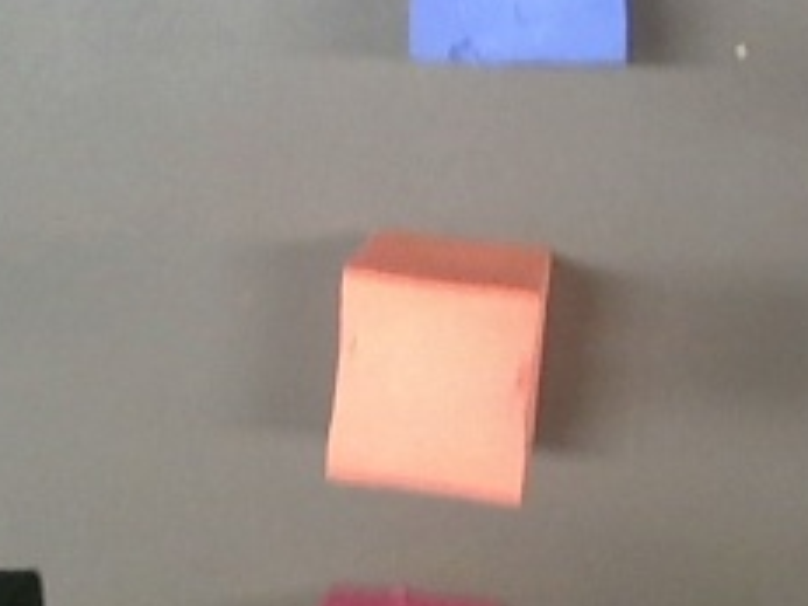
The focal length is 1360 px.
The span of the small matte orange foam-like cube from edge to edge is 57 mm.
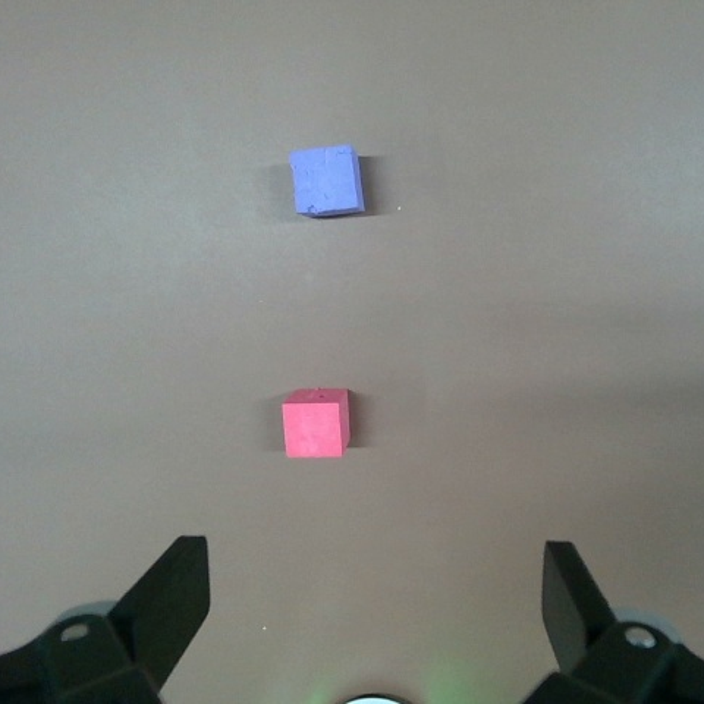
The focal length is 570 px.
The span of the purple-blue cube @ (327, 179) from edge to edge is 63 mm.
